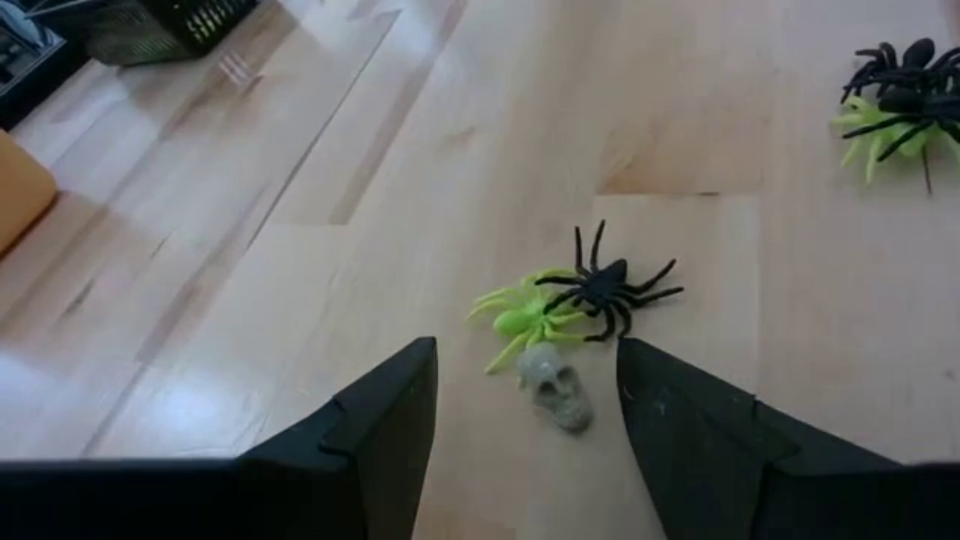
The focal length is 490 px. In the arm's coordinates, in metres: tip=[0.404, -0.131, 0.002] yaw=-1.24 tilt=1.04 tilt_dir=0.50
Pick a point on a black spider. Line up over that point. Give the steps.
Black spider: at (608, 285)
Spot straight below the gripper: (531, 364)
Offset right in the image ≈ 0.020 m
Offset up in the image ≈ 0.021 m
Image right, in the arm's axes = (cos(yaw), sin(yaw)) = (cos(-1.24), sin(-1.24)) = (0.325, -0.946)
Image up, in the arm's axes = (-sin(yaw), cos(yaw)) = (0.946, 0.325)
Move = offset right × image right + offset up × image up = 0.020 × (0.325, -0.946) + 0.021 × (0.946, 0.325) = (0.026, -0.012) m
Goal = tip + move = (0.404, -0.131) + (0.026, -0.012) = (0.430, -0.143) m
Length of the move = √(0.026² + (-0.012)²) = 0.029 m
Already lined up (within 0.02 m)? 0.029 ≥ 0.02, so no
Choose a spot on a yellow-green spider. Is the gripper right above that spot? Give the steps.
Yellow-green spider: at (518, 318)
Spot straight below the gripper: (531, 364)
Offset right in the image ≈ -0.003 m
Offset up in the image ≈ 0.015 m
Image right, in the arm's axes = (cos(yaw), sin(yaw)) = (cos(-1.24), sin(-1.24)) = (0.325, -0.946)
Image up, in the arm's axes = (-sin(yaw), cos(yaw)) = (0.946, 0.325)
Move = offset right × image right + offset up × image up = -0.003 × (0.325, -0.946) + 0.015 × (0.946, 0.325) = (0.013, 0.008) m
Goal = tip + move = (0.404, -0.131) + (0.013, 0.008) = (0.417, -0.123) m
Length of the move = √(0.013² + 0.008²) = 0.015 m
Lined up (within 0.02 m)? 0.015 < 0.02, so yes
